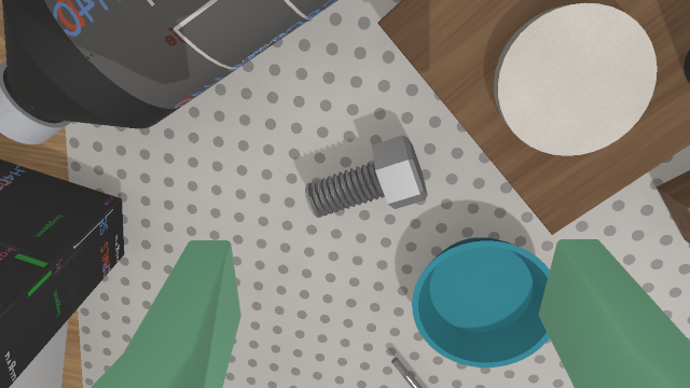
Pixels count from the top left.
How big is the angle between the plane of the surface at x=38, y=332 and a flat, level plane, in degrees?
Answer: 90
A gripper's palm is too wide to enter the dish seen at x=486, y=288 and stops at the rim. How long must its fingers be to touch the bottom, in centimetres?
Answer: 1.5
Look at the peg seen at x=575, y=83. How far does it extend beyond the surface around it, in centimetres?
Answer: 0.9
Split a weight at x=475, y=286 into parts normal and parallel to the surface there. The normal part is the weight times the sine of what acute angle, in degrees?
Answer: 90
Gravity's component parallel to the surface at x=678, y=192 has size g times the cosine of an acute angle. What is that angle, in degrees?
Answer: 0
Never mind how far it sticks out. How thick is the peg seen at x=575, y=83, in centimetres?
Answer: 4.6
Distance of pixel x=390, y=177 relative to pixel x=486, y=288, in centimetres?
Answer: 7.5
